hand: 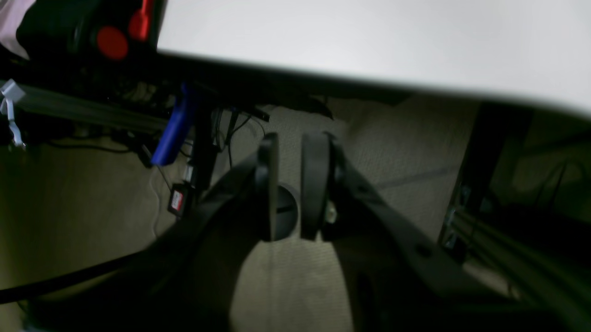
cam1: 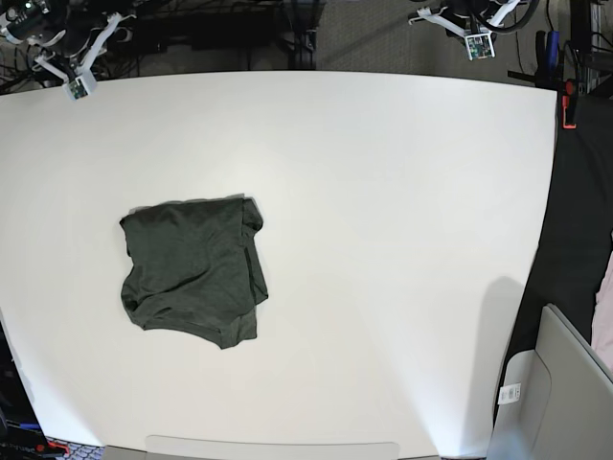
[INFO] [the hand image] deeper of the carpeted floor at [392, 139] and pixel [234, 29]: The carpeted floor at [392, 139].
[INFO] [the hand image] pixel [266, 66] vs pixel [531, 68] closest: Pixel [531, 68].
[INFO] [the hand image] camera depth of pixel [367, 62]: 0.15 meters.
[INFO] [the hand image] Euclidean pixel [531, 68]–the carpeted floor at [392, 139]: 0.56 meters.
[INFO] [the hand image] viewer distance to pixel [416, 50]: 0.14 meters.
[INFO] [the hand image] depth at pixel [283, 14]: 0.18 meters.
